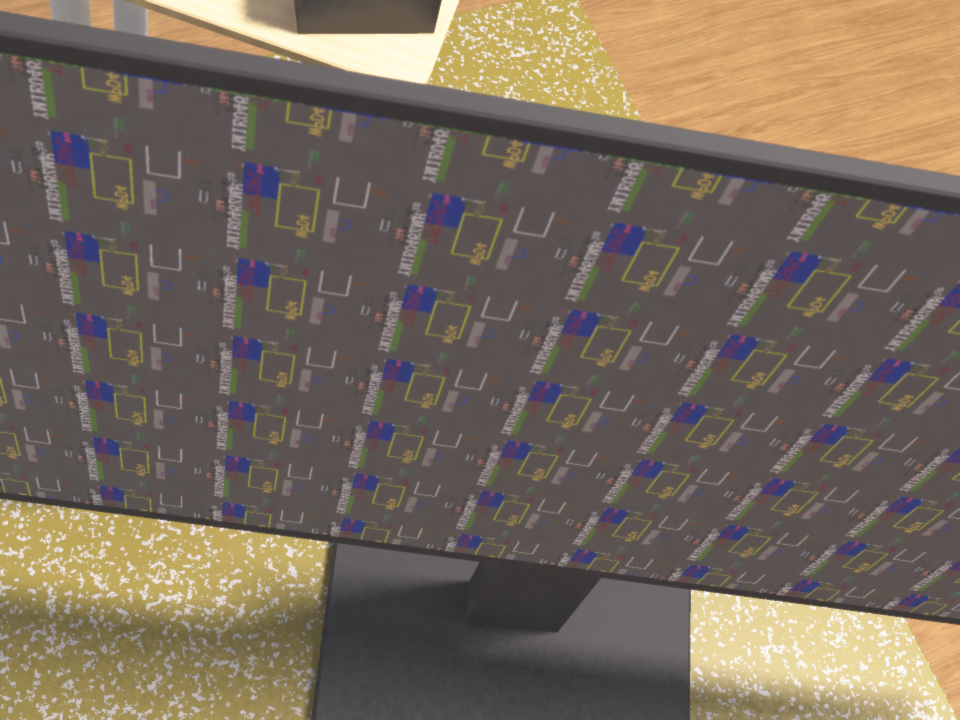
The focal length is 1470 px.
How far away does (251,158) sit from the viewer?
43.9 centimetres

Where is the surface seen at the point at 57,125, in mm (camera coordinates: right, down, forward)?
(-124, -69, 431)

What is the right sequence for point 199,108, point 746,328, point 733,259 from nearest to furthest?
1. point 199,108
2. point 733,259
3. point 746,328

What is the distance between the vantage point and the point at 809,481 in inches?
24.42

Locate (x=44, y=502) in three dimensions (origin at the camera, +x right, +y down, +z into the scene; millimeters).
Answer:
(-211, 69, 712)

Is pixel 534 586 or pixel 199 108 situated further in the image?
pixel 534 586

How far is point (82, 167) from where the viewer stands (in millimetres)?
450

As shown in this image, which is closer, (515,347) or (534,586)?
(515,347)

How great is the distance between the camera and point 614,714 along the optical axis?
854 mm

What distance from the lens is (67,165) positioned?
0.449 m

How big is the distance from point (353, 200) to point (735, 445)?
21.6cm

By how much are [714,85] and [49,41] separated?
181.4 centimetres

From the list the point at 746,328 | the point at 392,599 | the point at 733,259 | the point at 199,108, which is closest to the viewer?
the point at 199,108

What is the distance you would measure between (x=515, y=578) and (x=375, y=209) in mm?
373

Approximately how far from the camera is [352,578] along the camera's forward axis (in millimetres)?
863

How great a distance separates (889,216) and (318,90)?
0.570 ft

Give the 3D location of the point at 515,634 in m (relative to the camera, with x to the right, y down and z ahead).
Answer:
(0.021, 0.162, 0.865)

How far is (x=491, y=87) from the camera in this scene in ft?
3.455

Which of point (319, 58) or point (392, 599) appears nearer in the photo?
point (319, 58)

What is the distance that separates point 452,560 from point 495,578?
0.297ft

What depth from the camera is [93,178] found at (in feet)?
1.491

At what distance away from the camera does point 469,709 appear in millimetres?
841

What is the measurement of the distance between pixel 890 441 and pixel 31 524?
0.507m
